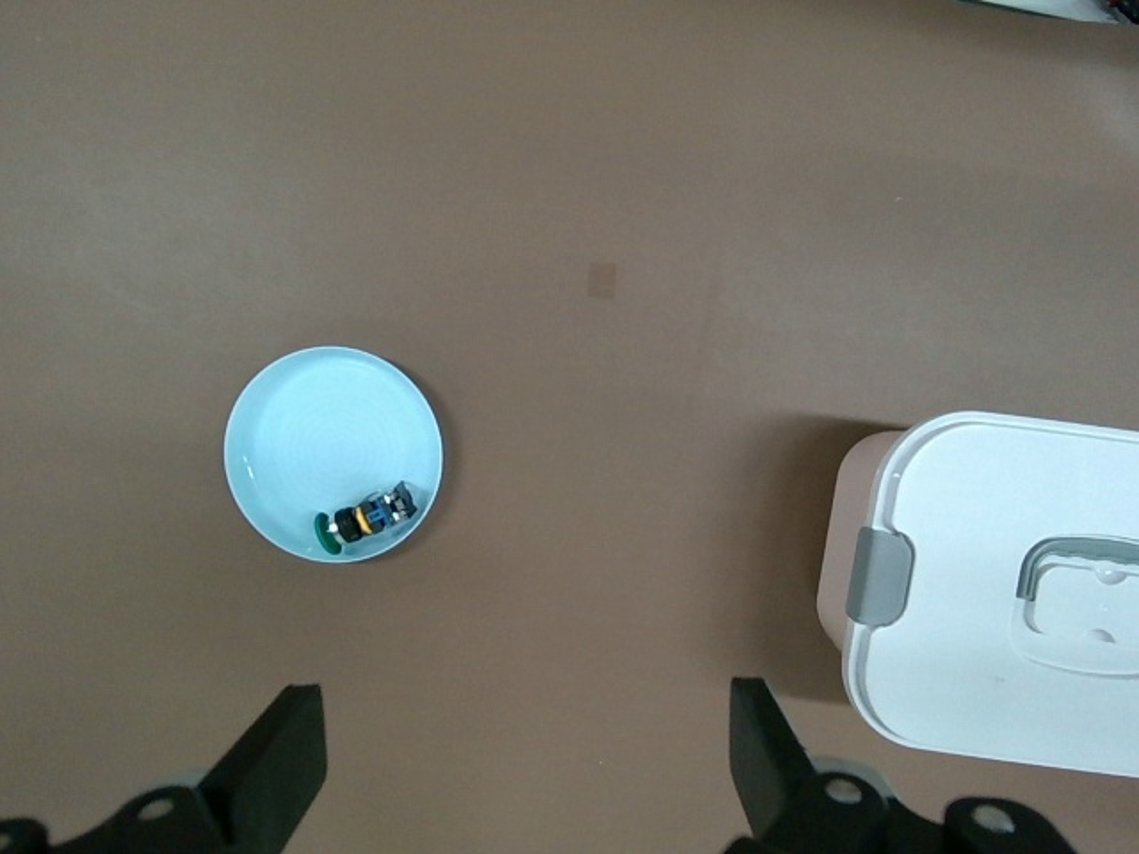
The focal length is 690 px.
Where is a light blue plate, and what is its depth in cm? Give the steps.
Position in the image: (330, 426)
Edge pixels: (225, 454), (442, 454)
Apparent span = 442 - 225 = 217 px
Real span ≈ 18.5 cm
Distance from the camera = focal length * real span / apparent span = 690 * 18.5 / 217 = 58.8 cm
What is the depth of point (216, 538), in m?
0.606
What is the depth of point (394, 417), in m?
0.596
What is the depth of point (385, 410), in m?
0.596
